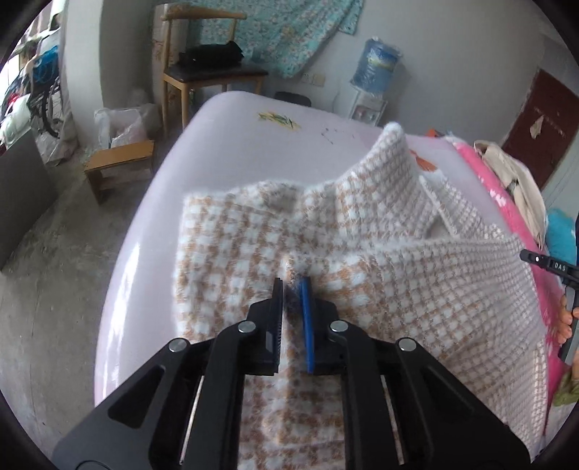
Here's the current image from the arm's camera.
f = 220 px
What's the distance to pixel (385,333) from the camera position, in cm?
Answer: 11.3 centimetres
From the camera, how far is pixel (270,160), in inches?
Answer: 9.3 inches
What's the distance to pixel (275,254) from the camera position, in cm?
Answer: 13.4 centimetres
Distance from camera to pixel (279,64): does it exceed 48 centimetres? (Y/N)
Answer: Y
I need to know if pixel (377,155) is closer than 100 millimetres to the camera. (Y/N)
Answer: N
